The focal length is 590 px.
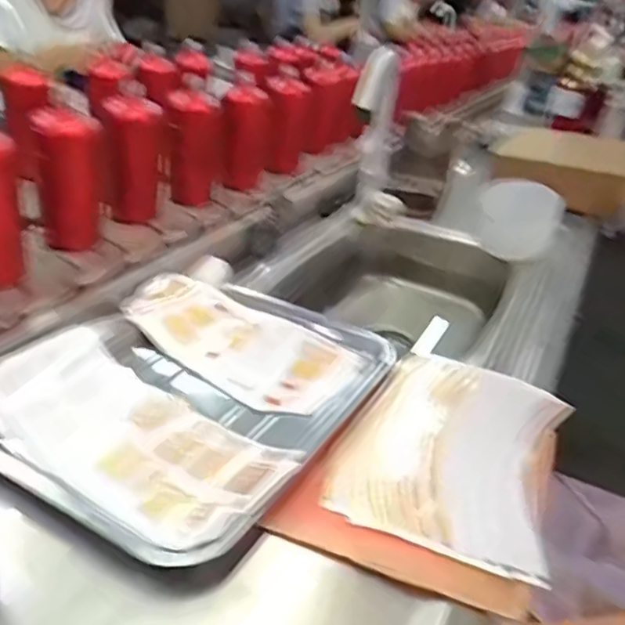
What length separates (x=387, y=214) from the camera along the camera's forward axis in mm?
1033

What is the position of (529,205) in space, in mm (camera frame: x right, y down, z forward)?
(392, -193, 1065)

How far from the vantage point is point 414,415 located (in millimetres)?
567

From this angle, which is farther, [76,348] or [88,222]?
[88,222]

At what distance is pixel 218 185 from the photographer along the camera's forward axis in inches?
40.52

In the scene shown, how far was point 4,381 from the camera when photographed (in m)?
0.523

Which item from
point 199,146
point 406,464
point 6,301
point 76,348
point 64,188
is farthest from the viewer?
point 199,146

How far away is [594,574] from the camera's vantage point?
1.047m

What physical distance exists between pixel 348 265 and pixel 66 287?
0.550 meters

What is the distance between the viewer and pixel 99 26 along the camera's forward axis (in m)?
1.810

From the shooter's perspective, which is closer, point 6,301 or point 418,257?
point 6,301

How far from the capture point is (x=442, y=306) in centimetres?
101.0

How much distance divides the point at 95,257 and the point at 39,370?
0.840 ft

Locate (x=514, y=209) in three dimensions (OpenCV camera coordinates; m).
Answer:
(0.379, -0.193, 1.109)

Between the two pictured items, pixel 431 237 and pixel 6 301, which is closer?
pixel 6 301

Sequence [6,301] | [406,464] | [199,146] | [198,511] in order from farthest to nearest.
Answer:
[199,146] > [6,301] > [406,464] > [198,511]

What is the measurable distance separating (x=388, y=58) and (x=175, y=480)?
624 mm

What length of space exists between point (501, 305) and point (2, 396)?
789mm

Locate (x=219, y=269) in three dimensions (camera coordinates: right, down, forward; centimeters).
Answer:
(-12.4, -5.8, 79.2)

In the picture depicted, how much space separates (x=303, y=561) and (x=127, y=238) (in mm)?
542

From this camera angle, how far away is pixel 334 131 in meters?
1.395

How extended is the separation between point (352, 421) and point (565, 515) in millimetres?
729

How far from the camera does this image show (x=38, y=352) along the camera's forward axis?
0.560 meters
